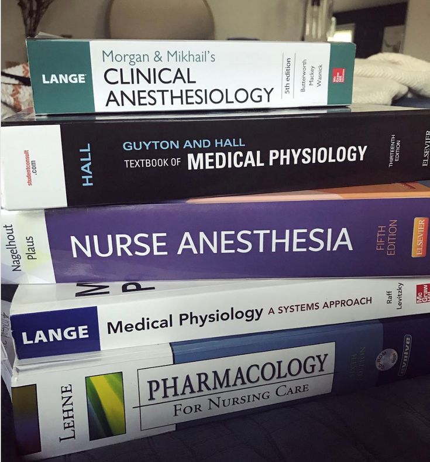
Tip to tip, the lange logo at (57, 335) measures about 43 mm.
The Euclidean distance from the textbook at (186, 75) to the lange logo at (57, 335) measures 196 mm.
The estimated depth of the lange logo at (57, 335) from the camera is 458 mm.
